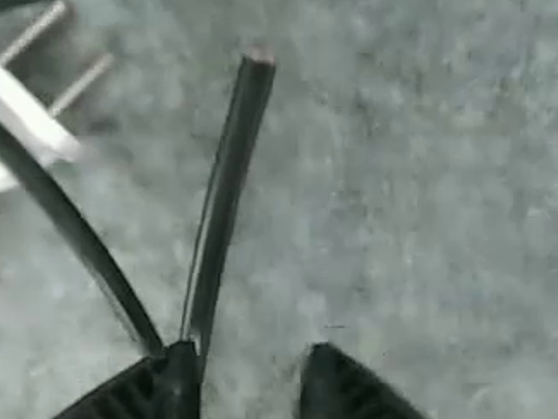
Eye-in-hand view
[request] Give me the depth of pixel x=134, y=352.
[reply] It's 15.4 centimetres away.
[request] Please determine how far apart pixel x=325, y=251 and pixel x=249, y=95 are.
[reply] Approximately 3.3 centimetres.
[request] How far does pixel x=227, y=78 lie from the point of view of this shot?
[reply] It's 14.0 centimetres away.
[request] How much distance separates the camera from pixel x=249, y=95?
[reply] Close to 14.0 centimetres.
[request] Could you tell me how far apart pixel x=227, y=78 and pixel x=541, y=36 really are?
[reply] ~5.5 centimetres
